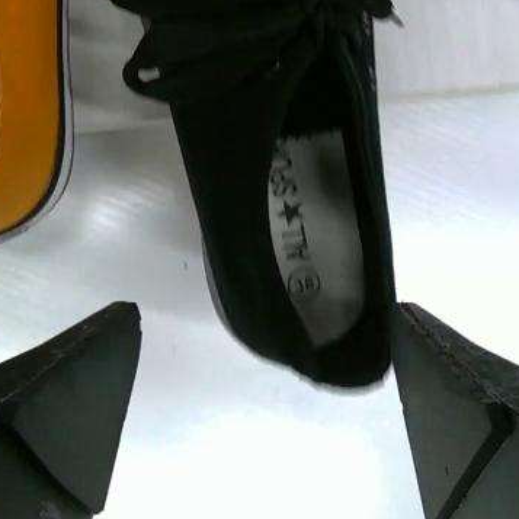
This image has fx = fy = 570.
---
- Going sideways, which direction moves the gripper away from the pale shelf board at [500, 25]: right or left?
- left
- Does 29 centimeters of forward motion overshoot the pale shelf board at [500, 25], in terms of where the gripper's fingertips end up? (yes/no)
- yes
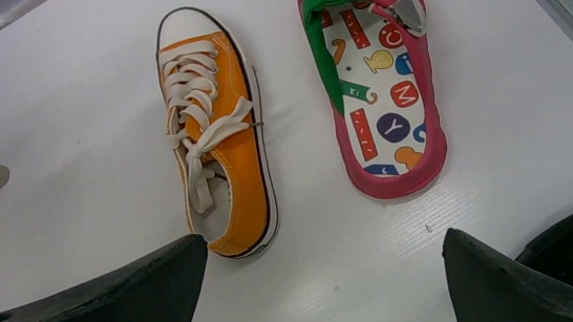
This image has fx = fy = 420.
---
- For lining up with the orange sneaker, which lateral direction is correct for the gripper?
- left
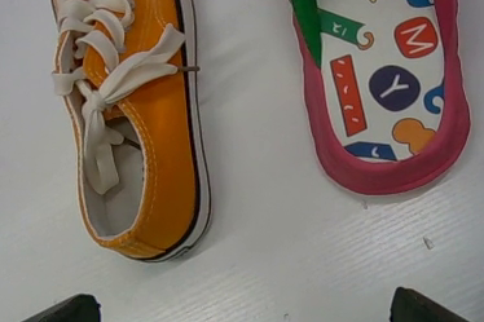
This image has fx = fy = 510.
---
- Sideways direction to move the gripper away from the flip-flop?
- left
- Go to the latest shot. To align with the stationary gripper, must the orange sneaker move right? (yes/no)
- yes
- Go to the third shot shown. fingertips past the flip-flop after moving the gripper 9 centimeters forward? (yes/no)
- no
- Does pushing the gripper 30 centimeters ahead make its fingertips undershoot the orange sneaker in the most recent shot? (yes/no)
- no
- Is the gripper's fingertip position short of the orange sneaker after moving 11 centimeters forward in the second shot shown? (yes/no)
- yes
